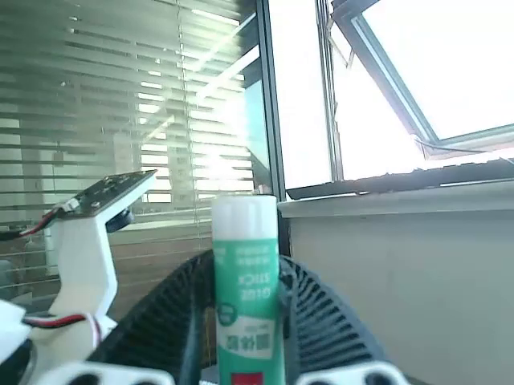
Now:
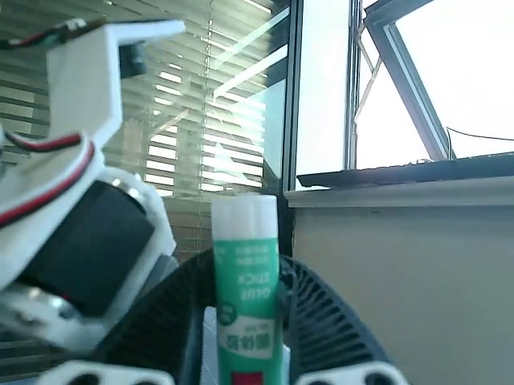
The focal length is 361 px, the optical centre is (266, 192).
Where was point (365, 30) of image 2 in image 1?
[333, 24]
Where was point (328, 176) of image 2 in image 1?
[315, 189]
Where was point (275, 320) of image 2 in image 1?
moved
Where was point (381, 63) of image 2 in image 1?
[354, 56]
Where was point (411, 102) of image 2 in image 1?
[388, 92]
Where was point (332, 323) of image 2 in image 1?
on the gripper
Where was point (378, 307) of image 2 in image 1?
[375, 306]
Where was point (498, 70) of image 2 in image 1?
[467, 55]
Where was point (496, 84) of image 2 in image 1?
[467, 68]
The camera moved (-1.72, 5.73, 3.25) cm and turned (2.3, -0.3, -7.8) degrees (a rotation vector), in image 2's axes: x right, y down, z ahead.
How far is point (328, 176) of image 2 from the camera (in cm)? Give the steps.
In image 1: (315, 189)
Lens distortion: small
Corrected for the turn = (315, 189) rotated by (-2.3, 0.3, 7.8) degrees = (316, 210)
Shift in y = 210 − 176 = 34 px
Pixels from centre = 210 − 192 = 18 px
Depth = (focal length × move down − pixels from centre × move ahead) / shift = (361 × 5.73 − 18 × 3.25) / 34 = (2068.53 − 58.5) / 34 = 2010.03 / 34 = 59.1 cm
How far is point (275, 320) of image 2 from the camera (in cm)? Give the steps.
In image 1: it moved, so can't triangulate
Depth ≈ 11.3 cm
